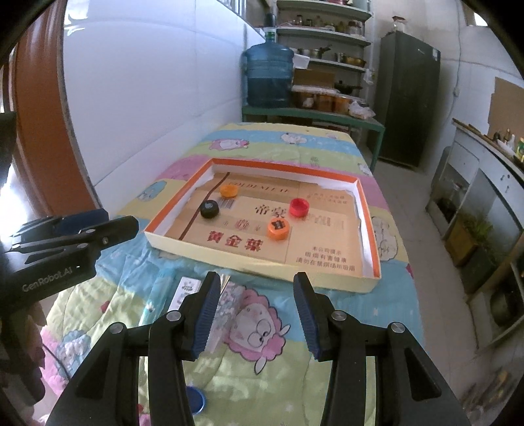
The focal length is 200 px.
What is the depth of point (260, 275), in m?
0.229
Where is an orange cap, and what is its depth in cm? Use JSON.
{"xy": [277, 226], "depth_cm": 27.0}
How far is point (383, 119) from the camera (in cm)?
151.6
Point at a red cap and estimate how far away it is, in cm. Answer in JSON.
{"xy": [299, 207], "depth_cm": 30.8}
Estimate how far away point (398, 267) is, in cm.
23.3
